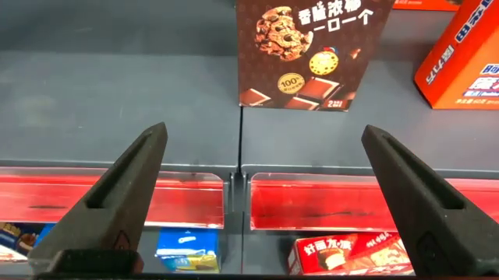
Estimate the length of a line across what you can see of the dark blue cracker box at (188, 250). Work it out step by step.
Real size ≈ 9.8 cm
Edge pixels: (157, 250), (217, 250)
Size in the image = 217 - 157 = 60 px
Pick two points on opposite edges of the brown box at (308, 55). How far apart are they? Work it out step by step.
Real size ≈ 9.2 cm
Edge pixels: (238, 55), (372, 55)
Size in the image = 372 - 238 = 134 px
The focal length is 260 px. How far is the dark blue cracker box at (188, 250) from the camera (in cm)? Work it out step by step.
Depth = focal length * real size / size in the image = 260 * 9.8 / 60 = 42.5 cm
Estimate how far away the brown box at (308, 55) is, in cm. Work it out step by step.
Depth = focal length * real size / size in the image = 260 * 9.2 / 134 = 17.9 cm
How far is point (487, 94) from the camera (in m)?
0.204
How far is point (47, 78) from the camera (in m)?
0.234
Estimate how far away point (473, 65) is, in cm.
18.6
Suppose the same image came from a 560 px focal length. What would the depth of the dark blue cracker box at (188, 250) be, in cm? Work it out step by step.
Depth = focal length * real size / size in the image = 560 * 9.8 / 60 = 91.5 cm
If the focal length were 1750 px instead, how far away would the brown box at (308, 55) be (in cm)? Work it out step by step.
Depth = focal length * real size / size in the image = 1750 * 9.2 / 134 = 120.1 cm
